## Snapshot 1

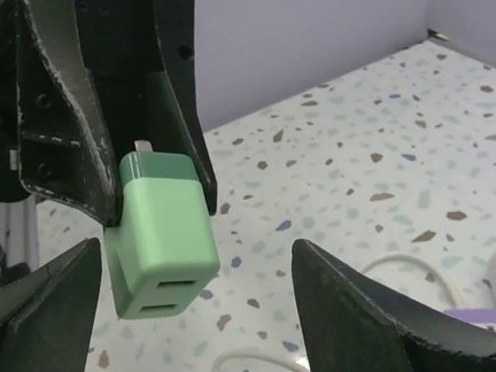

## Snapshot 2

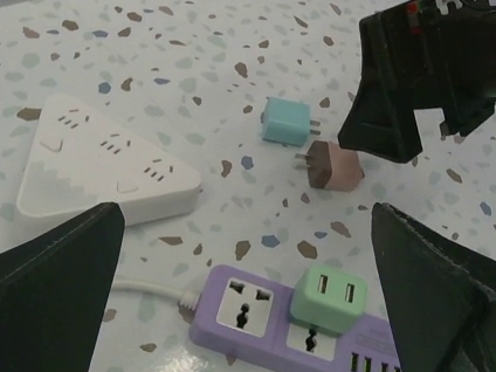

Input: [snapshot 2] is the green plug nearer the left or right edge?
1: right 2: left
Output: 1
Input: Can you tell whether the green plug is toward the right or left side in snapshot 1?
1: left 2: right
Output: 1
